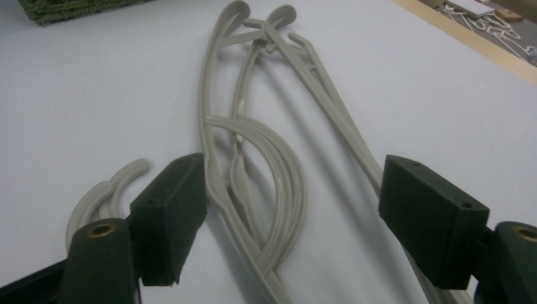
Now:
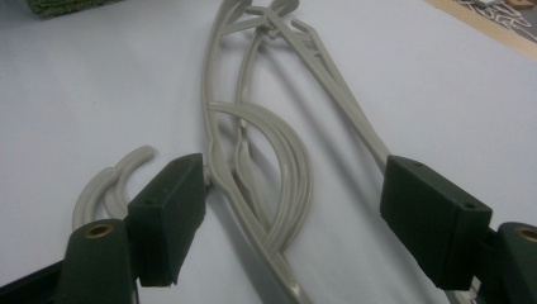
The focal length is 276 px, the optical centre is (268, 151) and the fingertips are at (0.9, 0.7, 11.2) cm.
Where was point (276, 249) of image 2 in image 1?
[270, 268]
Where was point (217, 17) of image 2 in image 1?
[215, 28]
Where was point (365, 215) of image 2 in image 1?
[357, 231]
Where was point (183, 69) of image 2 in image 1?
[180, 80]
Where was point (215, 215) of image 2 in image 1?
[210, 232]
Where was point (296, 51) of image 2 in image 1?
[292, 64]
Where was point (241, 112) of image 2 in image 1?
[237, 126]
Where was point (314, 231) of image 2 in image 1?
[308, 247]
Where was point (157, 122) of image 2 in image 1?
[153, 134]
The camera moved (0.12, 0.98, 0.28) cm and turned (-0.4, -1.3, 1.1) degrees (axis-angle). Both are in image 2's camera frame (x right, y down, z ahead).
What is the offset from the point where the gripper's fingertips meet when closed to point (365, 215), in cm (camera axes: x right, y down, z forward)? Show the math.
Match in image 1: (357, 231)
Lens distortion: small
Without the rotation = (357, 231) rotated by (0.4, 1.3, -1.1) degrees = (365, 228)
Shift in y = 228 − 215 = 13 px
Pixels from centre = 228 − 151 = 77 px
Depth = (focal length × move down − pixels from centre × move ahead) ÷ shift = (276 × 0.98 − 77 × 0.28) ÷ 13 = (270.48 − 21.56) ÷ 13 = 248.92 ÷ 13 = 19.1 cm
Right of the camera = (x − centre x) × depth ÷ focal length = (365 − 268) × 19.1 ÷ 276 = 6.7 cm
Down from the camera = (y − centre y) × depth ÷ focal length = (215 − 151) × 19.1 ÷ 276 = 4.4 cm
Offset = (right, down, depth) − fingertips = (6.7, 4.4, 19.1) − (0.9, 0.7, 11.2) = (5.8, 3.7, 7.9) cm
Between the fingers? no
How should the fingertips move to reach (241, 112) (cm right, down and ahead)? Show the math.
Match in image 1: (237, 126)
Lens distortion: small
Without the rotation = (237, 126) rotated by (0.4, 1.3, -1.1) degrees = (243, 125)
Shift in y = 125 − 112 = 13 px
Pixels from centre = 125 − 151 = -26 px
Depth = (focal length × move down − pixels from centre × move ahead) ÷ shift = (276 × 0.98 − (-26) × 0.28) ÷ 13 = (270.48 − (-7.28)) ÷ 13 = 277.76 ÷ 13 = 21.4 cm
Right of the camera = (x − centre x) × depth ÷ focal length = (241 − 268) × 21.4 ÷ 276 = -2.1 cm
Down from the camera = (y − centre y) × depth ÷ focal length = (112 − 151) × 21.4 ÷ 276 = -3.0 cm
Offset = (right, down, depth) − fingertips = (-2.1, -3.0, 21.4) − (0.9, 0.7, 11.2) = (-3.0, -3.7, 10.2) cm
Between the fingers? no
